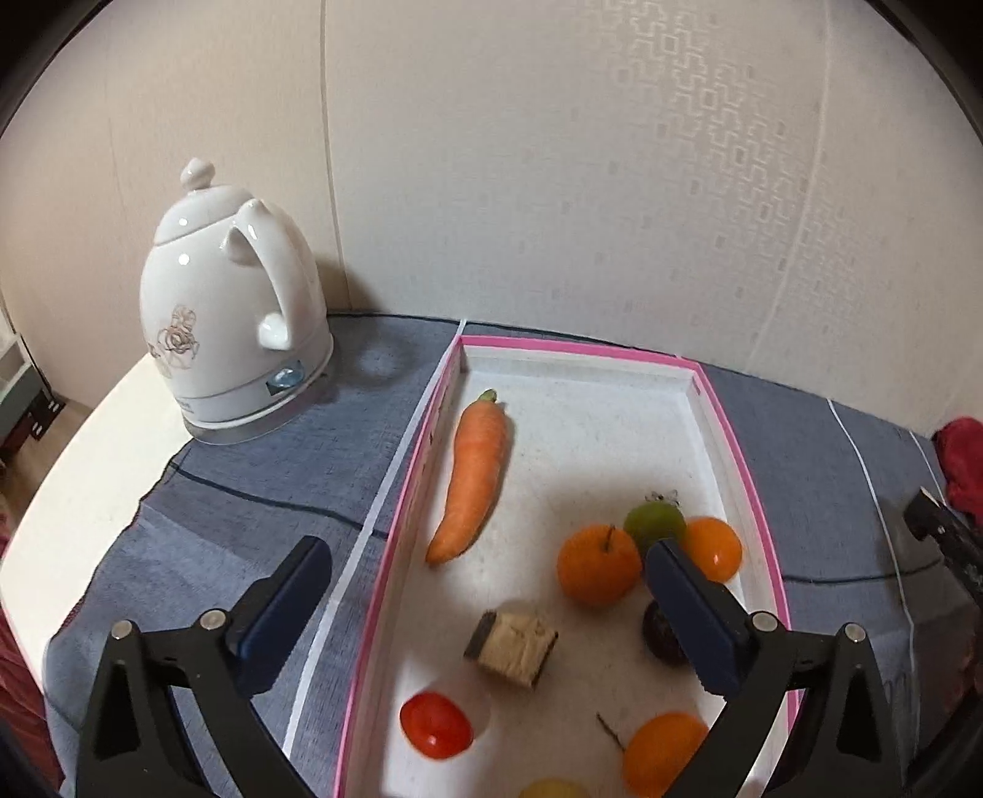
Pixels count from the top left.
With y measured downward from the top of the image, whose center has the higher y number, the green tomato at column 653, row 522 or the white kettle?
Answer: the green tomato
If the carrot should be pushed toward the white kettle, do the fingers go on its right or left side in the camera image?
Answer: right
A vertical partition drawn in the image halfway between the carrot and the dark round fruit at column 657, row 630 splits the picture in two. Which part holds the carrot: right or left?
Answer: left
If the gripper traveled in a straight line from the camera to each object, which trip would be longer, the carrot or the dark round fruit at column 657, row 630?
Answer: the carrot
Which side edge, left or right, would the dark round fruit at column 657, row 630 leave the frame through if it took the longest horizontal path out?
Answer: left
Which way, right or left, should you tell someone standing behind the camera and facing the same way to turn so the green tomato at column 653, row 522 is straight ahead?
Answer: right
